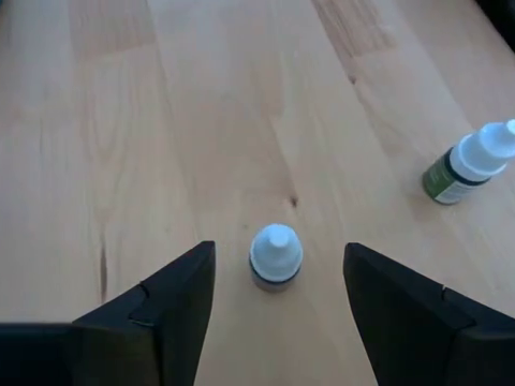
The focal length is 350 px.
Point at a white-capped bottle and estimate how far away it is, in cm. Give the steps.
Pixel: (475, 160)
Endpoints: (462, 139), (489, 178)
Apparent size = √((489 − 462)² + (178 − 139)²) = 47 px
Actual size ≈ 1.7 cm
Depth = focal length × actual size / apparent size = 350 × 1.7 / 47 = 12.7 cm
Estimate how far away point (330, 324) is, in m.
0.138
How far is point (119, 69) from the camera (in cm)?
19.0
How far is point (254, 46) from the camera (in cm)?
19.3
